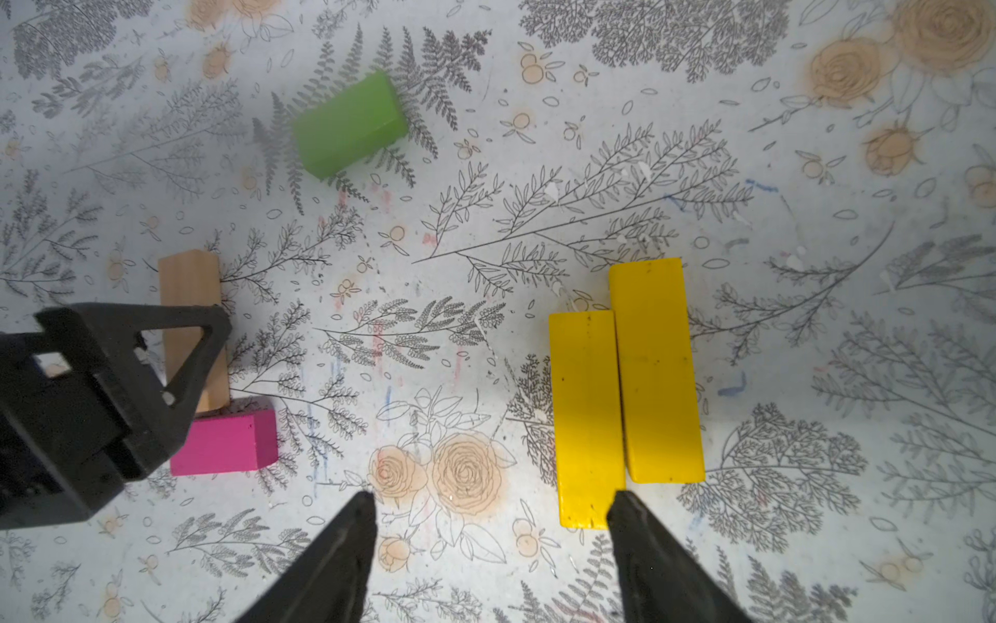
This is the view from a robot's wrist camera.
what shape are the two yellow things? they're long and rectangular, like bars.
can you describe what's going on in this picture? a few colored blocks are lying on a pale surface printed with dark leafy sprigs and tan flowers. two yellow ones sit side by side, with a green one, a pink one and a tan one elsewhere. a black angular object reaches in from the left, and two dark gripper fingers show at the bottom edge.
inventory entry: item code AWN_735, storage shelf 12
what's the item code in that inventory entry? the item code is AWN_735.
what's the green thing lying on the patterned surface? a green block
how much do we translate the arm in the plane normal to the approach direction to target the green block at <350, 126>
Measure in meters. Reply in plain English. Before approaching the green block at <350, 126>, the arm must first move 0.080 metres to the left and 0.087 metres up.
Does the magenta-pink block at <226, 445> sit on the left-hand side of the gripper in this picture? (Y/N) Y
